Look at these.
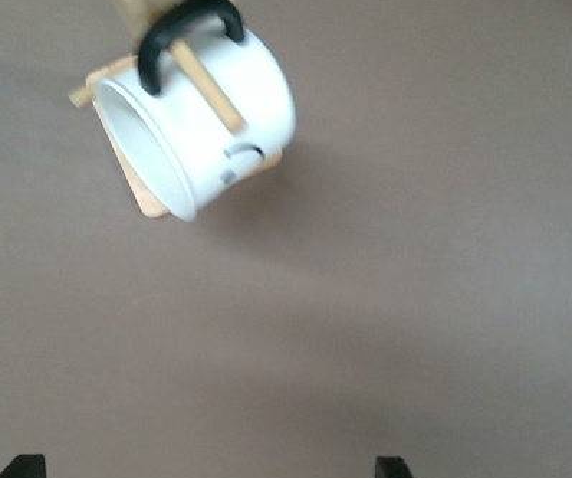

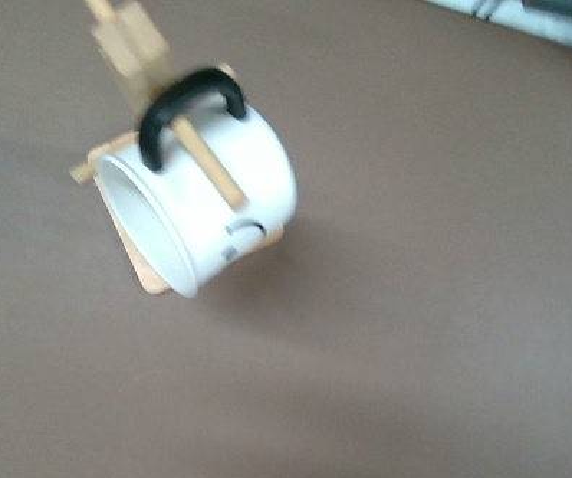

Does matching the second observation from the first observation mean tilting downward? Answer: No.
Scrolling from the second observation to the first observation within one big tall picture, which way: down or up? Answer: Down.
